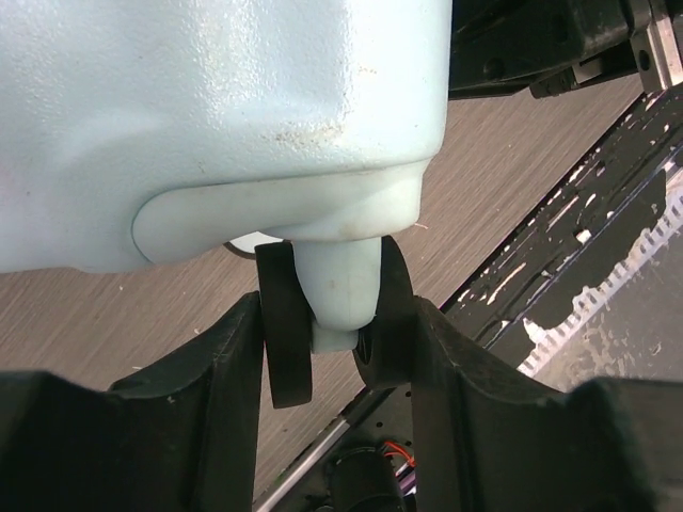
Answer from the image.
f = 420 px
Operator: I need to know: is the spot at (472, 395) over 0.1 metres from the camera?
Robot: No
Operator: Say which is nearer to the lens: the spot at (385, 207) or the spot at (470, 170).
Robot: The spot at (385, 207)
Operator: How much distance separates the camera from the spot at (550, 22)?
Robot: 0.122 metres
Operator: the depth at the spot at (338, 362)?
Robot: 0.371 metres
Operator: Guess how far the spot at (393, 255) is from the lens.
Robot: 0.123 metres
Operator: How long would a straight line from the spot at (550, 22) to the spot at (470, 170) be?
Robot: 0.222 metres
Operator: Find the depth of the spot at (584, 213).
Robot: 0.373 metres
